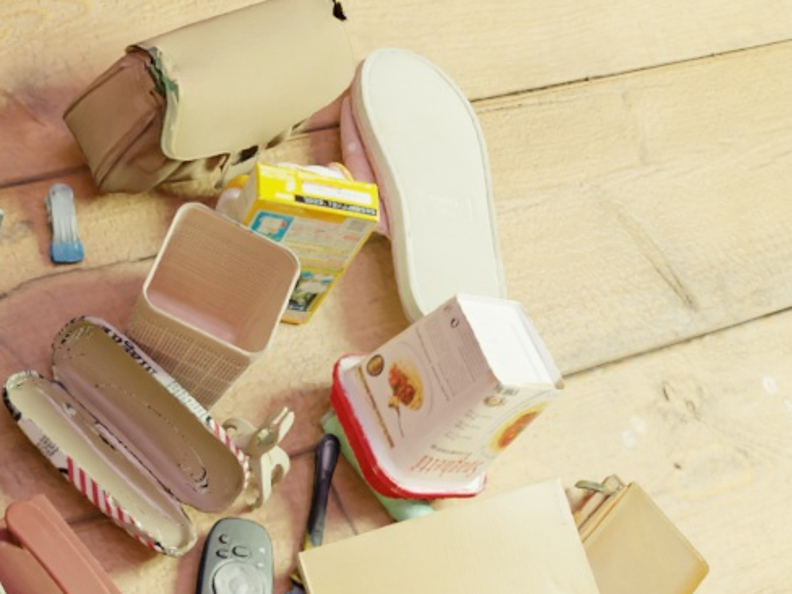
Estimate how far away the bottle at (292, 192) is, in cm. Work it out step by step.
Opposite edges: (220, 194), (369, 188)
True span across the line of sight ≈ 10.9 cm
Apparent span = sqrt((369 - 220)^2 + (194 - 188)^2) = 149 px
Focal length ≈ 1490 px
Distance from the camera = focal length * true span / apparent span = 1490 * 10.9 / 149 = 109.0 cm
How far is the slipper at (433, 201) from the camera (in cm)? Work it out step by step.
Opposite edges: (379, 48), (444, 303)
True span across the line of sight ≈ 20.2 cm
Apparent span = sqrt((444 - 379)^2 + (303 - 48)^2) = 263 px
Distance from the camera = focal length * true span / apparent span = 1490 * 20.2 / 263 = 114.4 cm
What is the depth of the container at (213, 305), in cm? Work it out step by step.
Opposite edges: (253, 231), (177, 382)
True span across the line of sight ≈ 11.4 cm
Apparent span = sqrt((253 - 177)^2 + (382 - 231)^2) = 169 px
Distance from the camera = focal length * true span / apparent span = 1490 * 11.4 / 169 = 100.5 cm
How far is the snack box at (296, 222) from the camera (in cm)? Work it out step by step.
Opposite edges: (232, 179), (313, 316)
True span across the line of sight ≈ 11.0 cm
Apparent span = sqrt((313 - 232)^2 + (316 - 179)^2) = 159 px
Distance from the camera = focal length * true span / apparent span = 1490 * 11.0 / 159 = 103.1 cm
